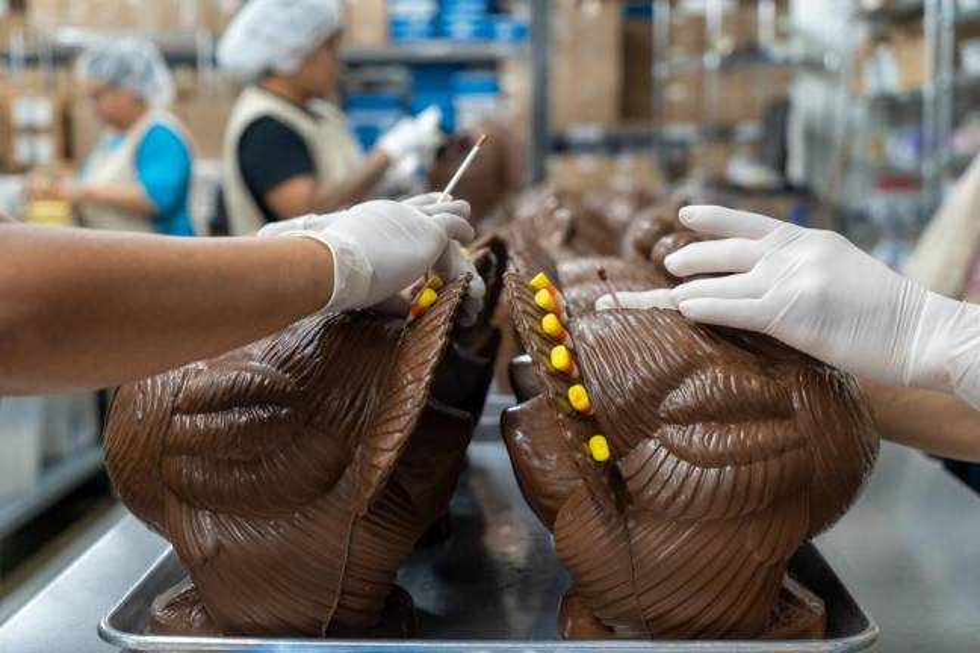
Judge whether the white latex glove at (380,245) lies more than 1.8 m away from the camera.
no
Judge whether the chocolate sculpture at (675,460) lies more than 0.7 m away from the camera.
yes
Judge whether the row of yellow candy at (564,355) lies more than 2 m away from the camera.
no
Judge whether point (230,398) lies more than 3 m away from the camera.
no
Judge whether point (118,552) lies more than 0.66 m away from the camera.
yes
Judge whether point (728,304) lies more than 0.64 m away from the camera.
yes
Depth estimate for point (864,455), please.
Estimated at 1.28 m.
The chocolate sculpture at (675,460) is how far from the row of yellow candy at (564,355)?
Around 0.12 m, point to point.
